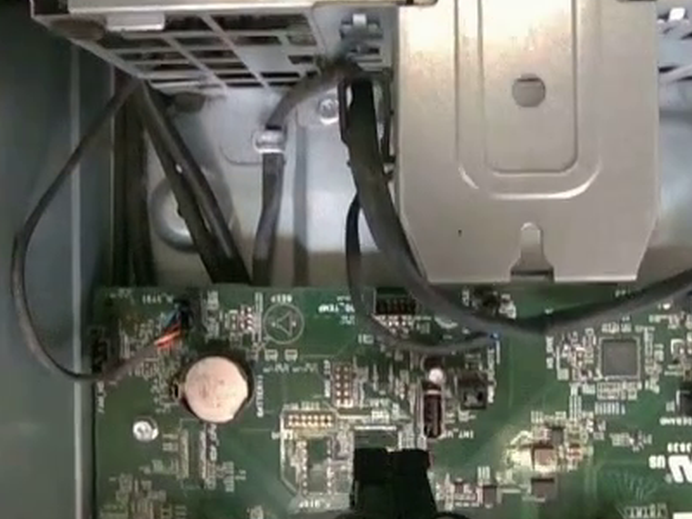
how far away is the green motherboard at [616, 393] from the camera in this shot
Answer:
21.1 cm.
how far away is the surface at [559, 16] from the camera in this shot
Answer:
12.5 cm.
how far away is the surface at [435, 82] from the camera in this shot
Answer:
12.7 cm.
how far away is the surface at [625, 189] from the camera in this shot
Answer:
12.6 cm.
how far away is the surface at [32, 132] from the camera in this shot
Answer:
18.3 cm.
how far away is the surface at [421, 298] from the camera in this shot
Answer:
15.5 cm.
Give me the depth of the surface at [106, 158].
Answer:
22.4 cm from the camera.
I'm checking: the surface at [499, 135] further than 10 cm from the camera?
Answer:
yes
